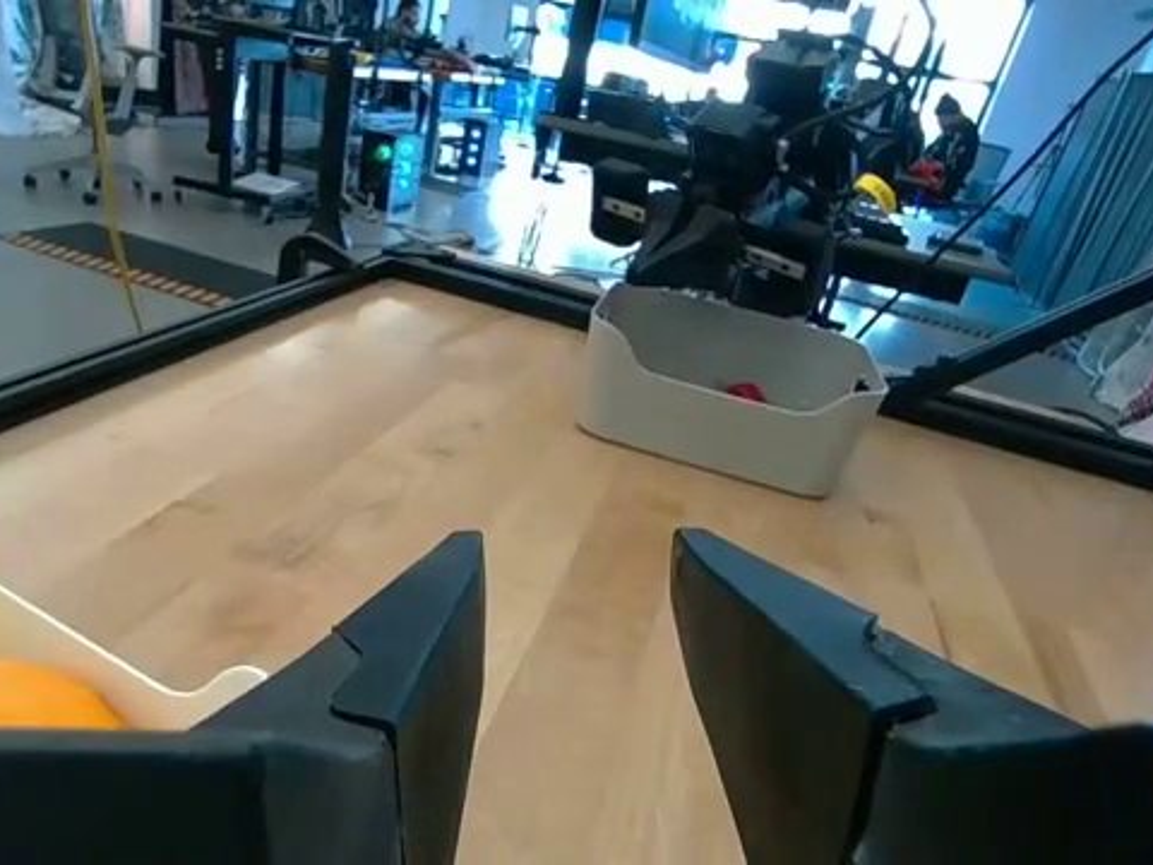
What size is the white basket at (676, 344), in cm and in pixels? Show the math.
Actual size ≈ 17.7 cm
Opposite edges: (590, 349), (863, 426)
Apparent size = sqrt((863 - 590)^2 + (426 - 349)^2) = 284 px
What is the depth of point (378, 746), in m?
0.05
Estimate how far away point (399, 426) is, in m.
0.50
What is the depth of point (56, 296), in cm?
287.1
